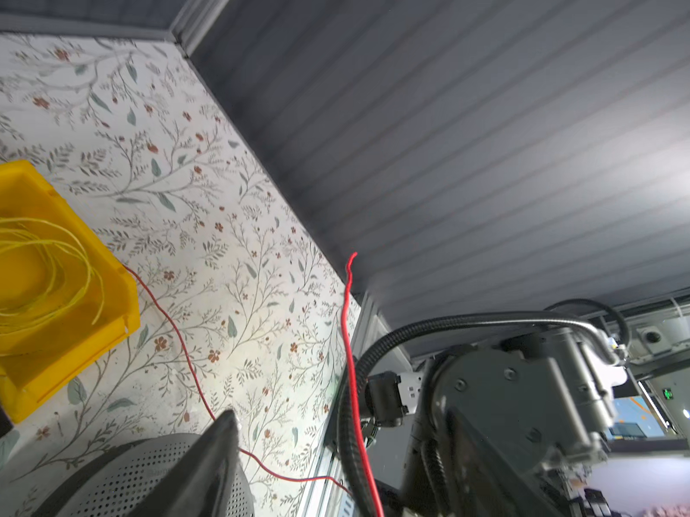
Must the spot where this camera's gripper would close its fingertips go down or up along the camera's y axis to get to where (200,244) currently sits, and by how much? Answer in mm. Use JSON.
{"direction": "up", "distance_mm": 73}

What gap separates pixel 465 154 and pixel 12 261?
697mm

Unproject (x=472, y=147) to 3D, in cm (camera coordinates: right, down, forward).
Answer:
(25.9, -21.3, 60.1)

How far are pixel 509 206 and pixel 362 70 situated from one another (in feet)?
1.35

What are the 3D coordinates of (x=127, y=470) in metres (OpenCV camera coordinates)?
(-0.195, 0.177, 0.254)

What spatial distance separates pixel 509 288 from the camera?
28.82 inches

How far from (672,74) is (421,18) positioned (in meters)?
0.41

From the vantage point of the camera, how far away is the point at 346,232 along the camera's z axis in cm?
77.7

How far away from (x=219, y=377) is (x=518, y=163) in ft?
2.15

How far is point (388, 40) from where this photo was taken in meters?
0.55

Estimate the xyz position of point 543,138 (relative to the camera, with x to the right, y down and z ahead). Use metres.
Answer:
(0.376, -0.215, 0.561)

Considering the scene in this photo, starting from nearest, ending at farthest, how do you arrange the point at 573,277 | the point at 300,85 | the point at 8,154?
the point at 8,154 < the point at 300,85 < the point at 573,277

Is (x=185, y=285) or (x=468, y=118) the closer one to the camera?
(x=185, y=285)

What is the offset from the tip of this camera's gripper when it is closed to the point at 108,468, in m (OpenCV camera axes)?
(-0.201, 0.118, 0.150)

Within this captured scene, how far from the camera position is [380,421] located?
1.764 ft

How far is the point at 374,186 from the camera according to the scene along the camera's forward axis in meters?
0.70

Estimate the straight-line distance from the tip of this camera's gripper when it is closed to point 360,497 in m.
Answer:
0.06

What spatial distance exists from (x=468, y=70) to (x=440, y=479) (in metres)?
0.60

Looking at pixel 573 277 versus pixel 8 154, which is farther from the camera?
pixel 573 277

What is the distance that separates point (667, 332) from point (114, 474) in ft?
3.26

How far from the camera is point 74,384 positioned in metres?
0.29

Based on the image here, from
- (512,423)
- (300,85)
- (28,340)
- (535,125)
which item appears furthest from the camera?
(300,85)

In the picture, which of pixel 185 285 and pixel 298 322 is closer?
pixel 185 285

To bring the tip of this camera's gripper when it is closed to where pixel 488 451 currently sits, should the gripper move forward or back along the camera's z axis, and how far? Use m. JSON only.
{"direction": "back", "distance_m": 0.020}

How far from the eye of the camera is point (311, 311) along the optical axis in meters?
0.63

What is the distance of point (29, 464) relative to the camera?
25.2cm

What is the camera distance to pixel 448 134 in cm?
60.0
